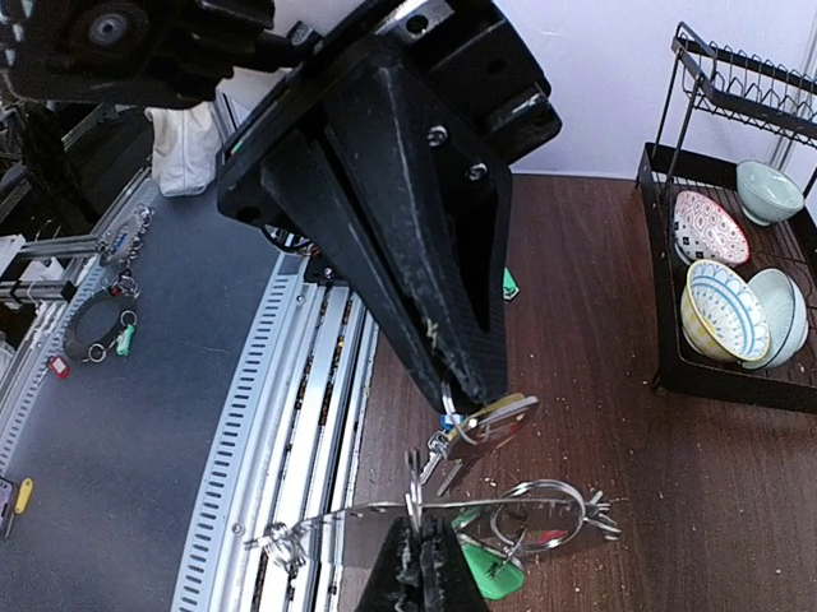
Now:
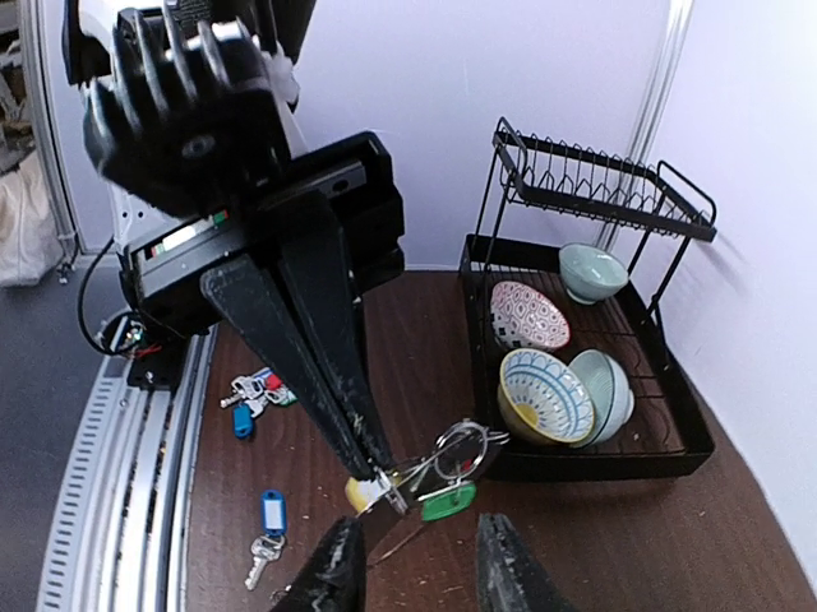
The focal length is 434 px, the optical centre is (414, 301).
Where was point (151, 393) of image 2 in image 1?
[328, 289]
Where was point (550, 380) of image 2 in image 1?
[730, 296]
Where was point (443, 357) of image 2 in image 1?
[624, 264]
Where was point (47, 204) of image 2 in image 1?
[210, 117]
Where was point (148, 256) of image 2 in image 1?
moved
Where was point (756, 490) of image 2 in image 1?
out of view
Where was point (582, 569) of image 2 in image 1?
[740, 497]
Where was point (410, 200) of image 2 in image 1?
[586, 105]
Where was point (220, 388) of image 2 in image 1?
hidden
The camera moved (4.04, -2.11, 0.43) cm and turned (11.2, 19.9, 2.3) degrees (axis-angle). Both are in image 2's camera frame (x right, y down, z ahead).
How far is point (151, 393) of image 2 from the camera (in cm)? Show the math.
In image 1: (328, 289)
Lens distortion: too large to triangulate
Estimated depth ≈ 44.4 cm
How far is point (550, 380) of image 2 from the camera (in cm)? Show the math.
In image 1: (730, 296)
Lens distortion: too large to triangulate
Estimated depth ≈ 48.5 cm
